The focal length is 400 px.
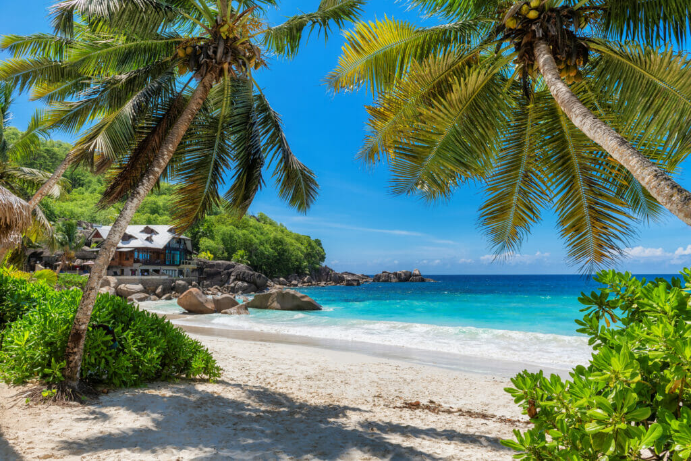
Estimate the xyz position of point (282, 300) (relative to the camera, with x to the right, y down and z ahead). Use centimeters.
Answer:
(-471, 524, 2953)

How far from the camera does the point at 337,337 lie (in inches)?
665

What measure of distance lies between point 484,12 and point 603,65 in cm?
191

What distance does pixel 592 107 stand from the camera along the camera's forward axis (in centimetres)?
613

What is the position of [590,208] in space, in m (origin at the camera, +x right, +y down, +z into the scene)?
(3.58, -0.33, 5.79)

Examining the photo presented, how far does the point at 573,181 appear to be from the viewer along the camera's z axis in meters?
5.89

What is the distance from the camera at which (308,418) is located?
5.63m

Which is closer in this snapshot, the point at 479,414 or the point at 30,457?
the point at 30,457

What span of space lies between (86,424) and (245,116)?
6.16 m

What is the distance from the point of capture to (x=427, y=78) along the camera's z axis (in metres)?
5.91

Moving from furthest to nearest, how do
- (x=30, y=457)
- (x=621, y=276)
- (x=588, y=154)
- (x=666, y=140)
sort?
(x=588, y=154) > (x=666, y=140) > (x=30, y=457) > (x=621, y=276)

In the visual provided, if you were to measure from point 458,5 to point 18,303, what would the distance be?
30.0 feet

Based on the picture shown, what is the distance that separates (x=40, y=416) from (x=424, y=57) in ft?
23.3

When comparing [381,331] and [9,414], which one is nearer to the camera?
[9,414]

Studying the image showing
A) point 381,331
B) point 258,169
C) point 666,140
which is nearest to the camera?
point 666,140

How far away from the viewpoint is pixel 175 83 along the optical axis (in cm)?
760

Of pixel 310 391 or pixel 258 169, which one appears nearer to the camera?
pixel 310 391

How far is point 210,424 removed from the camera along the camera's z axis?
5047 millimetres

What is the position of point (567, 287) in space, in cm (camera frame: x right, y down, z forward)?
(4481, 1142, 7975)

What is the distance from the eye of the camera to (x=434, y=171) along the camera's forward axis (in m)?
6.20

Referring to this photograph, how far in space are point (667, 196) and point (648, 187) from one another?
0.23 m

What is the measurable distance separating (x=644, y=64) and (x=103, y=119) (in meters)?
7.75

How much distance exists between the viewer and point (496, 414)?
21.7 feet
